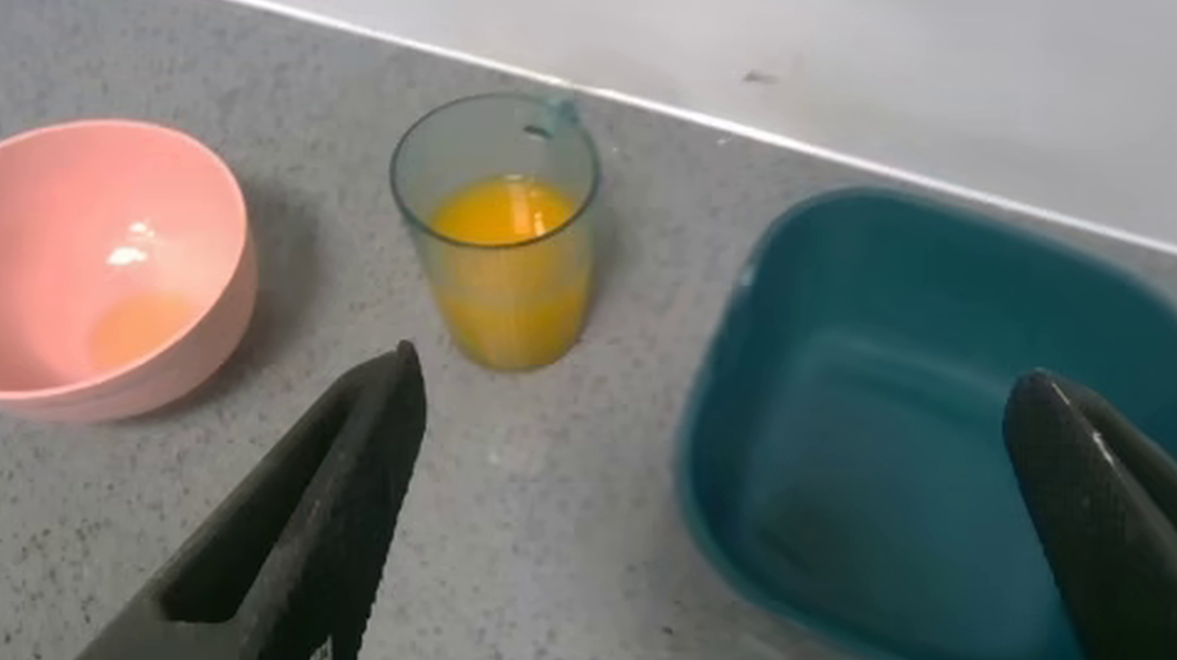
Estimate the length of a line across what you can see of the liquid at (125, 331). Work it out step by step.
True span ≈ 5.1 cm
Edge pixels: (87, 353), (183, 298)
Apparent span = √((183 − 87)² + (353 − 298)²) = 111 px
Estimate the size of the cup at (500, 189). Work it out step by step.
True span ≈ 12.2 cm
Edge pixels: (465, 100), (565, 351)
Apparent span = √((565 − 465)² + (351 − 100)²) = 270 px
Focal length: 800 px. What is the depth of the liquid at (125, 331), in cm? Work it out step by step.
Distance = focal length × true span ÷ apparent span = 800 × 5.1 ÷ 111 = 36.8 cm
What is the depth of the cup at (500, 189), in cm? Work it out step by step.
Distance = focal length × true span ÷ apparent span = 800 × 12.2 ÷ 270 = 36.1 cm
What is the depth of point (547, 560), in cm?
36.3
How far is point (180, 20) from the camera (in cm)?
50.3
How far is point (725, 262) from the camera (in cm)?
44.5
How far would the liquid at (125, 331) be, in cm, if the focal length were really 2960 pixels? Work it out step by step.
Distance = focal length × true span ÷ apparent span = 2960 × 5.1 ÷ 111 = 136.0 cm
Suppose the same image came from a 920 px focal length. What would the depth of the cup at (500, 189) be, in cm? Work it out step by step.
Distance = focal length × true span ÷ apparent span = 920 × 12.2 ÷ 270 = 41.6 cm
